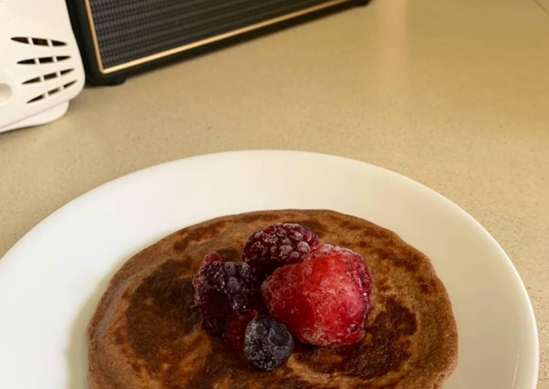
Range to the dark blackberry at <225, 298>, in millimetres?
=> 261 millimetres
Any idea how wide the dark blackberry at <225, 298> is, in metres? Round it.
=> 0.02 metres
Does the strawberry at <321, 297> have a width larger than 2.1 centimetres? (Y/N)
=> Y
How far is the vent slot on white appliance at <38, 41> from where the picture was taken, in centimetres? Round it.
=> 39 centimetres
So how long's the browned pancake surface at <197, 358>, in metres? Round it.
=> 0.11 metres
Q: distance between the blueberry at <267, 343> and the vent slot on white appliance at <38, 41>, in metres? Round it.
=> 0.21 metres
